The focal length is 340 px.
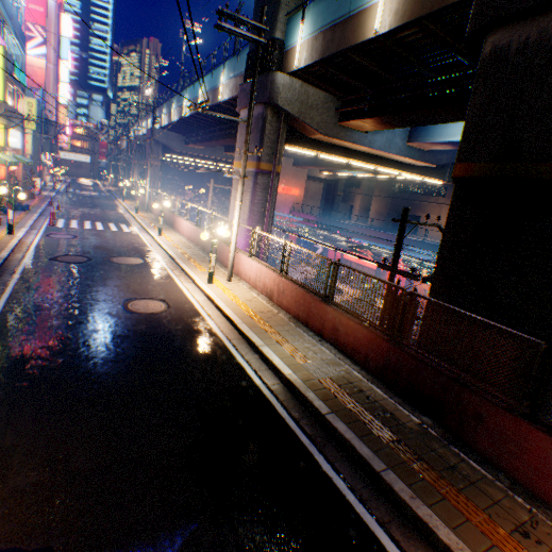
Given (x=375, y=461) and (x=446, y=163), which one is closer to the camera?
(x=375, y=461)

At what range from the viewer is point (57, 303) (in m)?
9.85

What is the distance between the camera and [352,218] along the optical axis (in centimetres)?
7091

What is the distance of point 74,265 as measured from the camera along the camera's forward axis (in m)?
13.6

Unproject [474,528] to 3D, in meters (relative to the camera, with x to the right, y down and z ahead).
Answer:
(2.57, 3.24, 4.56)

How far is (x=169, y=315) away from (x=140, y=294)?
202cm

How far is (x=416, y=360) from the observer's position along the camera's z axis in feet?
22.7

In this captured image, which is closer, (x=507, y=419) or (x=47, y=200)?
(x=507, y=419)

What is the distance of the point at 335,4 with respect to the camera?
12.5 m

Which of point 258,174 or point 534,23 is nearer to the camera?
point 534,23

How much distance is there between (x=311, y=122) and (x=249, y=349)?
12.9 metres

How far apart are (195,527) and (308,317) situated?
6413 millimetres

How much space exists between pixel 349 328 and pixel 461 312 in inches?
118

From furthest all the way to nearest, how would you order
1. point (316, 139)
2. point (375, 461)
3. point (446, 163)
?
point (446, 163), point (316, 139), point (375, 461)

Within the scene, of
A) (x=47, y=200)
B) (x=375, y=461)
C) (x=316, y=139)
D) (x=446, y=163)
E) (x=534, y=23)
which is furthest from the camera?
(x=47, y=200)

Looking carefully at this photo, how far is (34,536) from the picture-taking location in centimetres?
392

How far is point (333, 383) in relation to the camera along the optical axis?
746cm

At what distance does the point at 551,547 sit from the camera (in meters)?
4.46

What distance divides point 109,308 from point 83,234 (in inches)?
460

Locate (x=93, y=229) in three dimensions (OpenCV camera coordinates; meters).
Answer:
(-11.47, -2.98, 21.35)

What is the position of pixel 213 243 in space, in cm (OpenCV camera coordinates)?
(-233, -125, 1265)

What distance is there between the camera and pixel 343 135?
712 inches

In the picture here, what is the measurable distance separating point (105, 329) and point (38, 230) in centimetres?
1375
